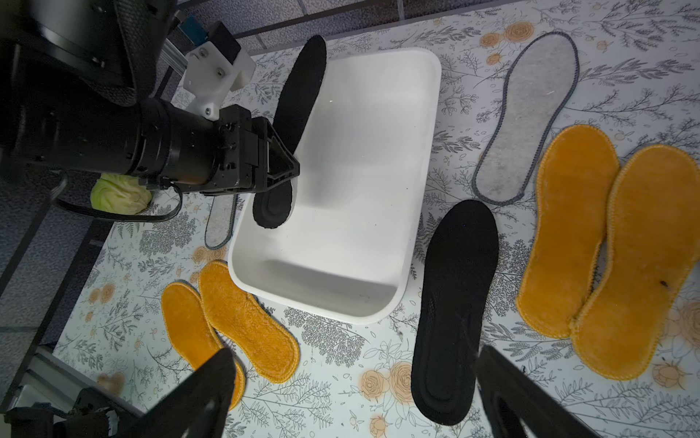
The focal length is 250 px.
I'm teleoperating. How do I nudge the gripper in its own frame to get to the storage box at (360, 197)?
right by 0.010 m; down by 0.049 m; forward by 0.286 m
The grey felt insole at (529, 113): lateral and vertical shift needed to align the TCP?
right by 0.235 m; up by 0.062 m
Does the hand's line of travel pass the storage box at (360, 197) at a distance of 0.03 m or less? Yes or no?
no
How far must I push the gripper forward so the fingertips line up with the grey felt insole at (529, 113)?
about 0.293 m
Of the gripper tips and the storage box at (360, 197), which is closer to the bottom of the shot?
the gripper tips
